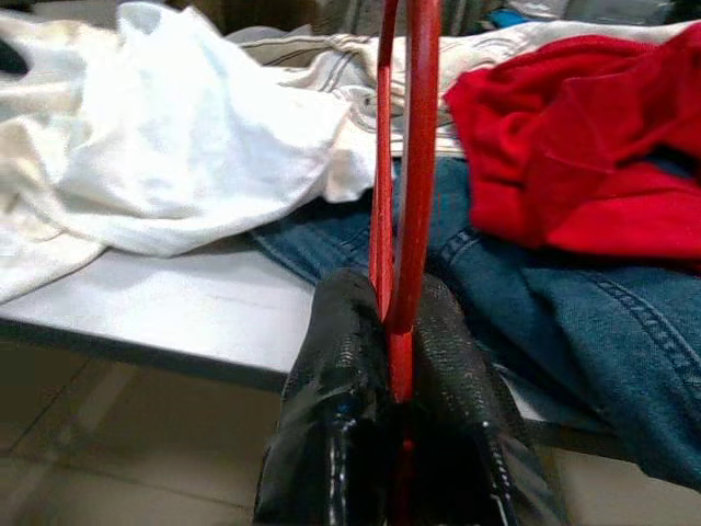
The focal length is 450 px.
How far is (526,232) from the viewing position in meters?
0.204

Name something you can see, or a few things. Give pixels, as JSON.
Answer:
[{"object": "red hanger", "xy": [406, 164]}]

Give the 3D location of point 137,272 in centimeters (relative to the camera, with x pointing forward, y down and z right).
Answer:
(24.0, 0.8, -11.7)

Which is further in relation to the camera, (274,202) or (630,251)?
(274,202)

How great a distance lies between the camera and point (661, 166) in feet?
0.693

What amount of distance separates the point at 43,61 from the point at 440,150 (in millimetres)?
254

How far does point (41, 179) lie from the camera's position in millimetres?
249

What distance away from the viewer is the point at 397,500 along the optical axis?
0.207 ft

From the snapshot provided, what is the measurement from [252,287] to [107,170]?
102 millimetres

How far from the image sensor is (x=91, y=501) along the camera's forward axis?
2.757 ft

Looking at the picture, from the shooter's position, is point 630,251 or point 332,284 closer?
point 332,284

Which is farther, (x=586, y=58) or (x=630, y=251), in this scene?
(x=586, y=58)

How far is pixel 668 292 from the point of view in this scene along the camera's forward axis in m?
0.175

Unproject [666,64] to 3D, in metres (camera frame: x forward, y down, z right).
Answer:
(0.212, -0.094, 0.153)

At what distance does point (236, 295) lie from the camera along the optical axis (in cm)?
23.7

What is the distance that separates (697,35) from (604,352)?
0.163 meters

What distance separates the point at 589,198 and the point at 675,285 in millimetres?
48

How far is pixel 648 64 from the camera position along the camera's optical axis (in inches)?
8.51
